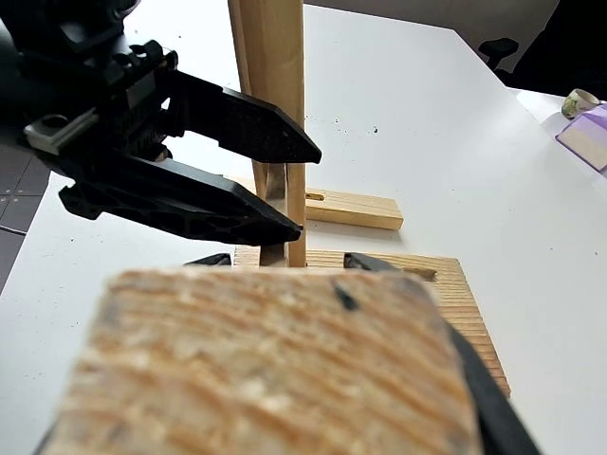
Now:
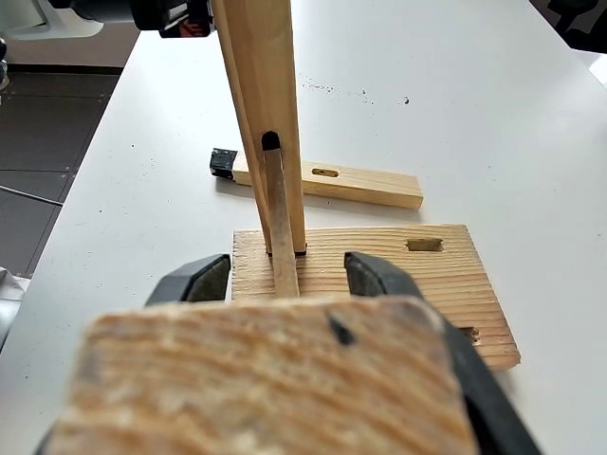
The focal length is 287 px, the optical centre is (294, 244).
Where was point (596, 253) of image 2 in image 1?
[550, 265]
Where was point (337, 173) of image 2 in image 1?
[322, 197]
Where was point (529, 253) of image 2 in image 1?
[497, 267]
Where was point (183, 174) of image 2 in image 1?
hidden
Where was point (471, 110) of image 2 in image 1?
[431, 140]
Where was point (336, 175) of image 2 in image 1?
[322, 199]
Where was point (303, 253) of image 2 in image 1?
hidden
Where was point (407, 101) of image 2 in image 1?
[376, 130]
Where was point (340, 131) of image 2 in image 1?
hidden
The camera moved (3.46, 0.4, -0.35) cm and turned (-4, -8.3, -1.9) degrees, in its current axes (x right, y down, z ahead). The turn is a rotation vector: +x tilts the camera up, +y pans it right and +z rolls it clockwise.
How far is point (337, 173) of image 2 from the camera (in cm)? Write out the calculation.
Match in image 1: (322, 197)
Lens distortion: small
Corrected for the turn = (322, 197) rotated by (4, 8.3, 1.9) degrees = (368, 176)
Parallax in x = 368 - 337 = 31 px
Pixels from centre = 368 - 294 = 74 px
Depth = (focal length * move right - pixels from centre * move ahead) / parallax = (287 * 3.46 - 74 * (-0.35)) / 31 = (993.02 - (-25.9)) / 31 = 1018.92 / 31 = 32.9 cm
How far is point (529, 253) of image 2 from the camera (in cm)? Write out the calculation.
Match in image 1: (497, 267)
Lens distortion: small
Corrected for the turn = (497, 267) rotated by (4, 8.3, 1.9) degrees = (565, 257)
Parallax in x = 565 - 529 = 36 px
Pixels from centre = 565 - 294 = 271 px
Depth = (focal length * move right - pixels from centre * move ahead) / parallax = (287 * 3.46 - 271 * (-0.35)) / 36 = (993.02 - (-94.85)) / 36 = 1087.87 / 36 = 30.2 cm
